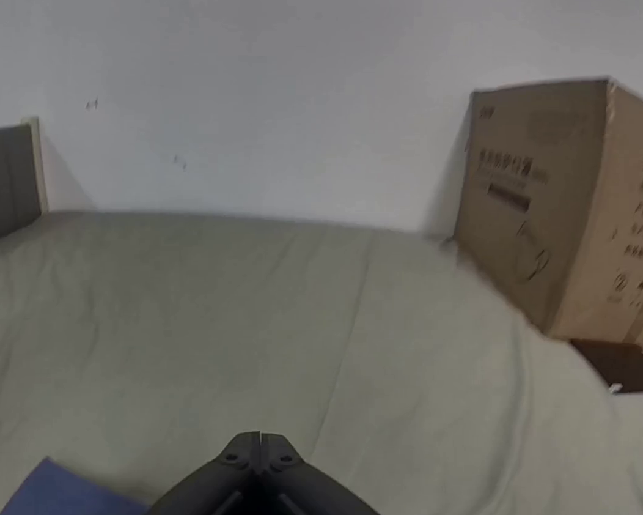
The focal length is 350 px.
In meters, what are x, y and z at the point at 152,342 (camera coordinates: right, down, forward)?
(-0.233, 0.117, 0.433)

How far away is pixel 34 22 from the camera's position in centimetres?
80.9

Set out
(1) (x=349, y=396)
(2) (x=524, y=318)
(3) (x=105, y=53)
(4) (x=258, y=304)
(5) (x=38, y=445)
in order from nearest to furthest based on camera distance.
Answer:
(5) (x=38, y=445) < (1) (x=349, y=396) < (4) (x=258, y=304) < (2) (x=524, y=318) < (3) (x=105, y=53)

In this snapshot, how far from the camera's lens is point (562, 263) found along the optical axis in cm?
58.0

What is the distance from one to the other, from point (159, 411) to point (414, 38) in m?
1.16

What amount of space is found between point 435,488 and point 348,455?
95mm

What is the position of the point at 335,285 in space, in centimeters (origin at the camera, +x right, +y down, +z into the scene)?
(2.9, 5.5, 67.8)

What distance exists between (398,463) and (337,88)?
3.293 feet

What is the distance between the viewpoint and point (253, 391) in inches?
14.90

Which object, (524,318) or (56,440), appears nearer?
(56,440)

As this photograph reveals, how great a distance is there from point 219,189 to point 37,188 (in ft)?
2.40

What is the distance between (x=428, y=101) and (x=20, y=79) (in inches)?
58.39

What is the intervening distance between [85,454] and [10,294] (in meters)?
0.46

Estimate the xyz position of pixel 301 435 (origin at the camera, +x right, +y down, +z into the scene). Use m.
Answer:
(-0.016, 0.182, 0.327)

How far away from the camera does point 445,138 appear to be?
3.500 ft

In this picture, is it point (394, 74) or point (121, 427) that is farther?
point (394, 74)

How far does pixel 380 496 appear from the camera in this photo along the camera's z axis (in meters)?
0.27

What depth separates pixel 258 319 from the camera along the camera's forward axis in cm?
52.7

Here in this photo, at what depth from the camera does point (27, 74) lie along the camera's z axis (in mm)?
881

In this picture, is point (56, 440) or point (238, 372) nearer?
point (56, 440)

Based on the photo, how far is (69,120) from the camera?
972 millimetres

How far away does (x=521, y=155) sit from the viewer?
0.75 m

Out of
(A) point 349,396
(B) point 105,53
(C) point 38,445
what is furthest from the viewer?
(B) point 105,53
